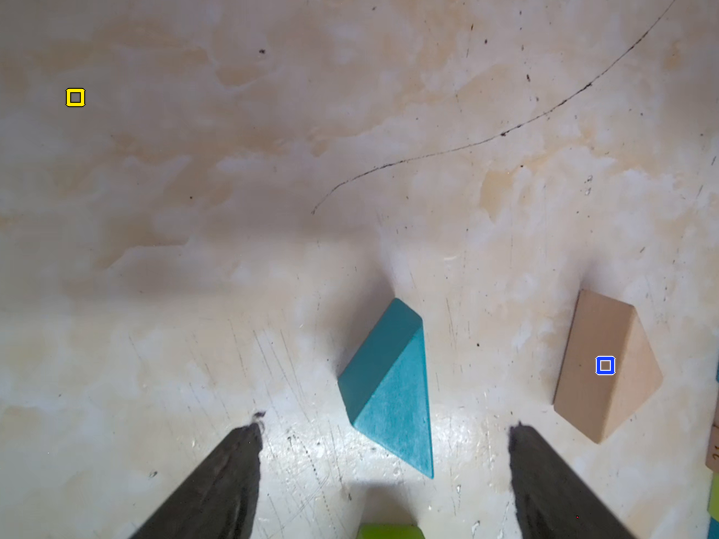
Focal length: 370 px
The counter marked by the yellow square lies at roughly 11.2 cm from the camera.
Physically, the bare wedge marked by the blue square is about 5.8 cm in length.
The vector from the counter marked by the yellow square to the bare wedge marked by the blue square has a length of 21.7 cm.
